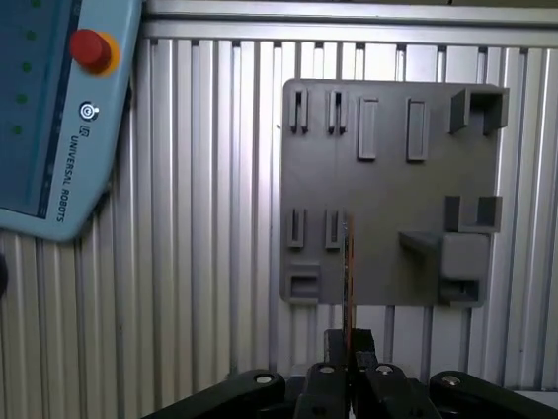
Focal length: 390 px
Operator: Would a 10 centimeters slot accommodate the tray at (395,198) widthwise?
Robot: nope
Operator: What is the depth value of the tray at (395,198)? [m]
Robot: 0.379 meters
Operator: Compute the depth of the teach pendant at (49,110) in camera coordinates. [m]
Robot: 0.347 meters
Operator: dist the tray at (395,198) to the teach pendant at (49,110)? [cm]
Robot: 32.7 centimeters
